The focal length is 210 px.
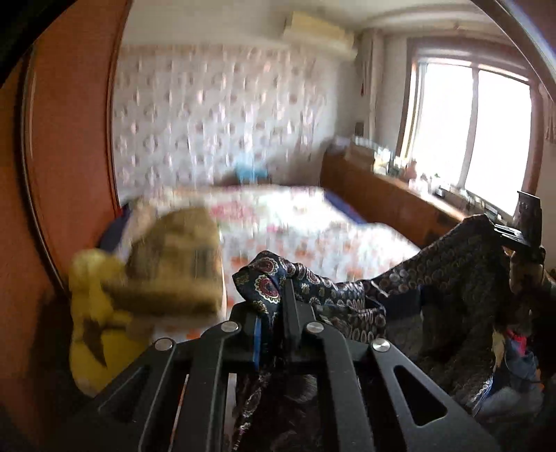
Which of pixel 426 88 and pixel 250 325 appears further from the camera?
pixel 426 88

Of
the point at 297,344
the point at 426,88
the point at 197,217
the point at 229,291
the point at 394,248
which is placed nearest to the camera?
the point at 297,344

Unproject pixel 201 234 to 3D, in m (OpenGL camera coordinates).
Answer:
(-0.136, 0.000, -0.402)

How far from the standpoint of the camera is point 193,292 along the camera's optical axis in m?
0.262

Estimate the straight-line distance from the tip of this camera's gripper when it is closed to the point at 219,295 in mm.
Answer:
170

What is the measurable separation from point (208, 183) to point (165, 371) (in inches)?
87.08

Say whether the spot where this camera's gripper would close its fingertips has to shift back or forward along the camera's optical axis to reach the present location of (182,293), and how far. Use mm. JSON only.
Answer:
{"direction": "forward", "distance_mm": 125}

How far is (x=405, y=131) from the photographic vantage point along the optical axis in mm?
1680

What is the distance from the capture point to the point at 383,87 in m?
1.727

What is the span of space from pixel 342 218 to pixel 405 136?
130.7cm

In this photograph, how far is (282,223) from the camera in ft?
3.916

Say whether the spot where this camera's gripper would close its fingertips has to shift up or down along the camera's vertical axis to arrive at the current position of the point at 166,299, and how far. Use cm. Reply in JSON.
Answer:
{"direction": "down", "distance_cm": 5.0}

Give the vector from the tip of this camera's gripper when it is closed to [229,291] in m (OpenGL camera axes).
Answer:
(-0.066, -0.057, -0.199)

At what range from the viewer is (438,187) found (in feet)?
4.700

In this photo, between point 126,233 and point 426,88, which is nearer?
point 126,233

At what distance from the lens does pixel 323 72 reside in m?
1.839

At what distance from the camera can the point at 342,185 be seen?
7.136ft

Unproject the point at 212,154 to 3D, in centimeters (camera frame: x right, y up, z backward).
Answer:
(-57.9, 78.1, -198.0)

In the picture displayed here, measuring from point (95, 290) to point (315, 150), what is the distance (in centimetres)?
242.8

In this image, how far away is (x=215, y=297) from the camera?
0.271m

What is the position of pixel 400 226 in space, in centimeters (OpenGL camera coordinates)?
(106.4, 6.2, -155.9)

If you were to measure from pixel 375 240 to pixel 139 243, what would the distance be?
0.594 meters

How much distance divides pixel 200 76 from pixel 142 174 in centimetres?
109.1

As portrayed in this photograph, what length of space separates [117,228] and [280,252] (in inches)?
35.49

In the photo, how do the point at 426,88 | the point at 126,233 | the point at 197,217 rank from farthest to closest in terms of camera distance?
the point at 426,88
the point at 126,233
the point at 197,217

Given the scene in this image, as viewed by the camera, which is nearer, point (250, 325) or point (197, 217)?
point (250, 325)

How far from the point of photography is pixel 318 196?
1648 mm
